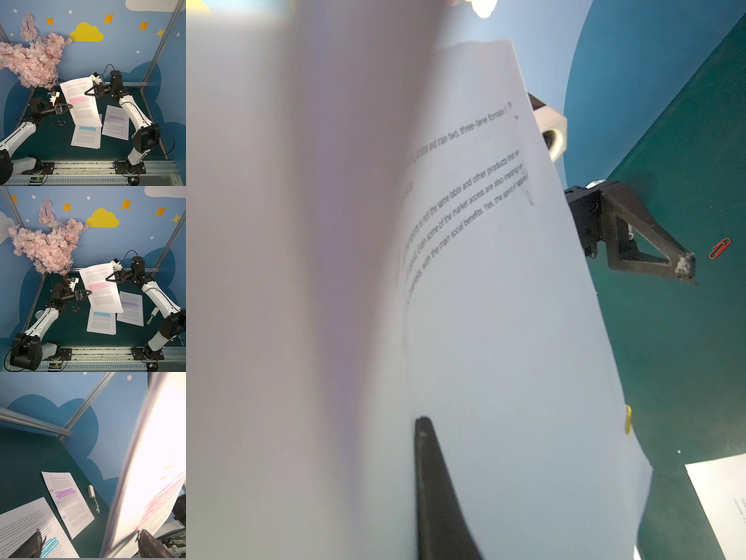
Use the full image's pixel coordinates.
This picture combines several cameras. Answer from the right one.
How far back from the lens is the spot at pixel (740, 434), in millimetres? Around 401 mm.
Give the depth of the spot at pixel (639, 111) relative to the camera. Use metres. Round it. Around 0.64 m.
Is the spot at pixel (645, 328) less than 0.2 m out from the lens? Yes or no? No.
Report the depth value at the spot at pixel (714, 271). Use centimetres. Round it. Around 47 cm.
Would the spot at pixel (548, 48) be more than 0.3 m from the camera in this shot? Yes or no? Yes.
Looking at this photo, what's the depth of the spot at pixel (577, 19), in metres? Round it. Around 0.57 m.
